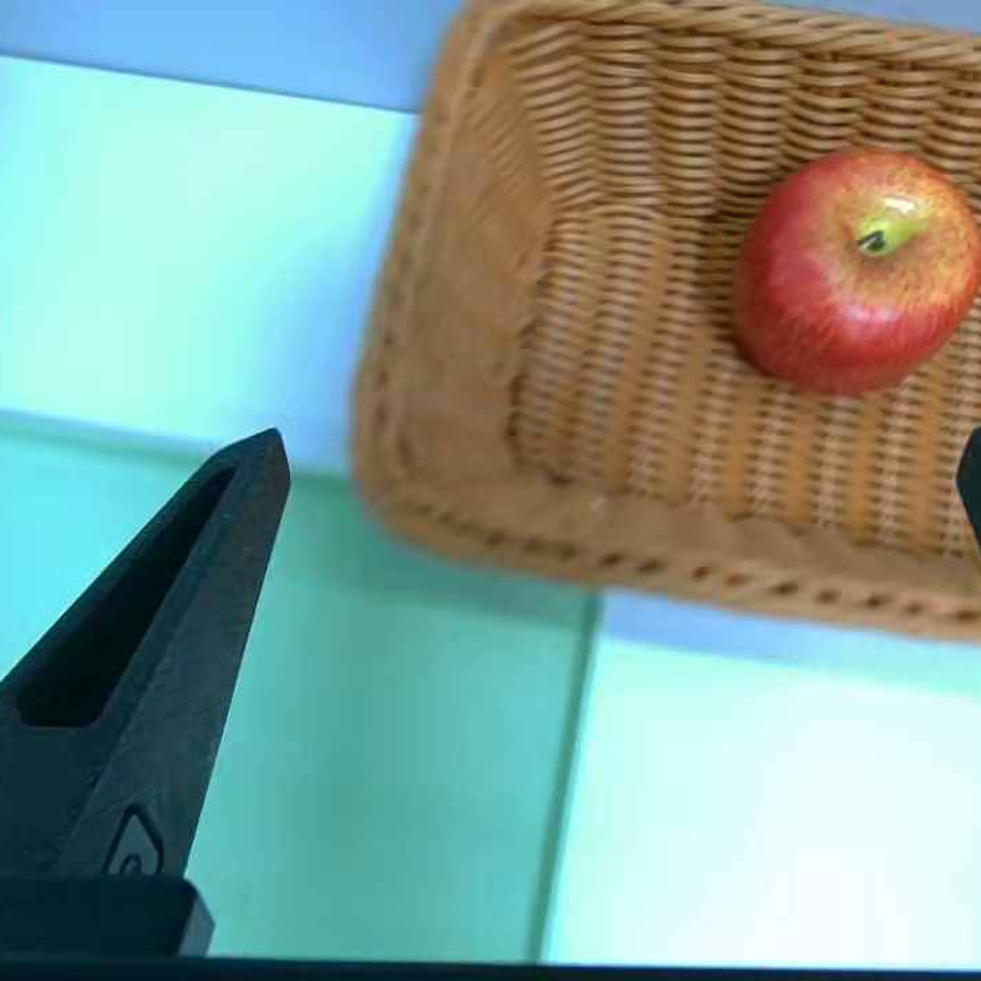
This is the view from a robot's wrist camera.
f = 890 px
the red apple - width (cm): 7
the red apple distance to camera (cm): 28
